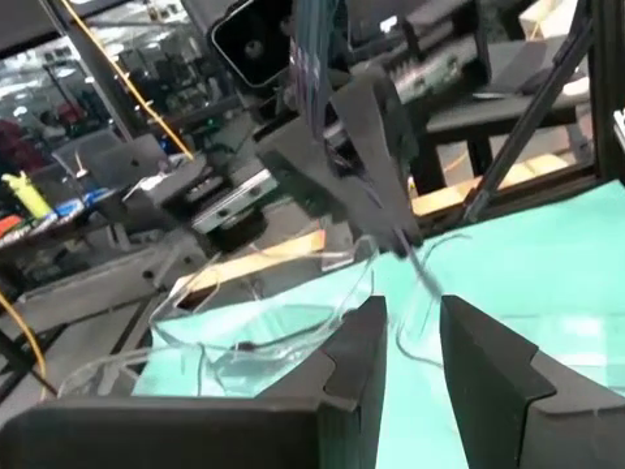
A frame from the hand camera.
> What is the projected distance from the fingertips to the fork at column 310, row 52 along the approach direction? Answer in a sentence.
The gripper's remaining advance to be level with the fork at column 310, row 52 is 0.106 m.
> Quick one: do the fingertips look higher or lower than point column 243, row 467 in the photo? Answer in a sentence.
The fingertips are higher in the photo.
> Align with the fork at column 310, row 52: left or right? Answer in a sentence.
With the gripper as reference, the fork at column 310, row 52 sits to the left.
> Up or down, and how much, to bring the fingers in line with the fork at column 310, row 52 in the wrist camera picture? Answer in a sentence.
The up/down move of the end effector in its own frame that lines it up with the fork at column 310, row 52 is 0.069 m up.
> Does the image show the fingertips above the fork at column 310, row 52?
No.
